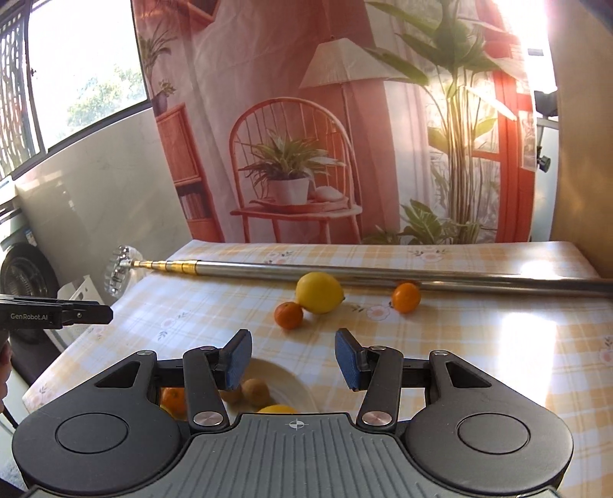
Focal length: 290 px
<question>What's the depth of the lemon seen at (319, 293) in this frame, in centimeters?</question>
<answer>36.5 centimeters</answer>
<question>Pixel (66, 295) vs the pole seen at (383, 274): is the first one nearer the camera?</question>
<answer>No</answer>
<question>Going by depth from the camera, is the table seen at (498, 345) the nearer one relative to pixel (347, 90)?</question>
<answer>Yes</answer>
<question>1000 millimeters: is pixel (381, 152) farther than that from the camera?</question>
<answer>No</answer>
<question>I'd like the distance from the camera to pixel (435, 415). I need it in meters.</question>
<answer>0.054 meters</answer>
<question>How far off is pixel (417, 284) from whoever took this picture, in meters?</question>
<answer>0.372 meters</answer>
